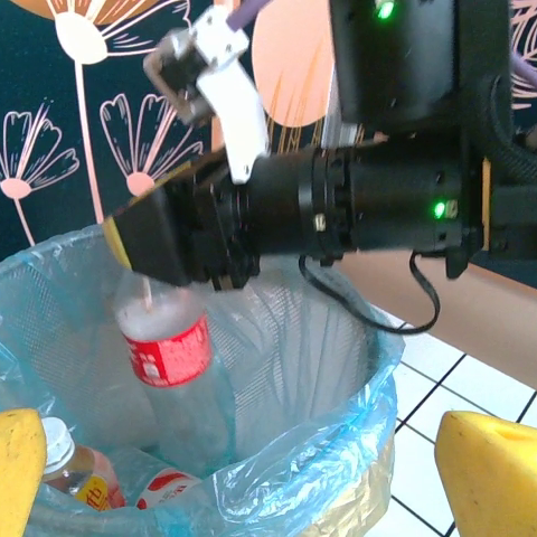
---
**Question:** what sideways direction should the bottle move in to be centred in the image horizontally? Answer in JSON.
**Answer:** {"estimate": "right"}

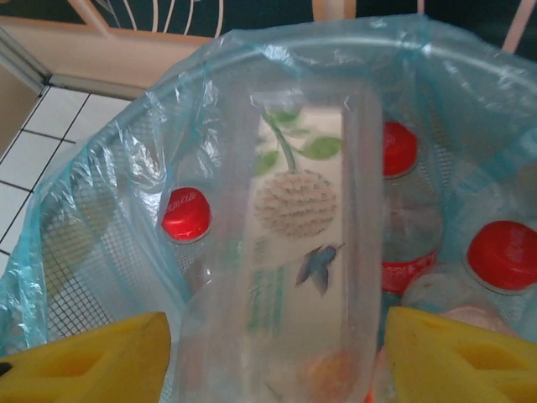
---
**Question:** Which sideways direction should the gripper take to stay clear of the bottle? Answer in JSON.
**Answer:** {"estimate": "right"}

